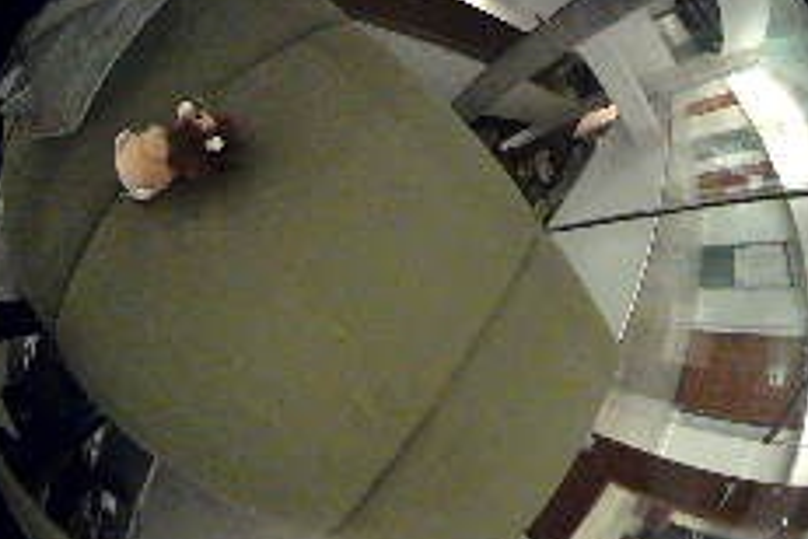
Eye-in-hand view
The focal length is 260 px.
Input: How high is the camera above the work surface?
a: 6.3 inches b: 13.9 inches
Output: b: 13.9 inches
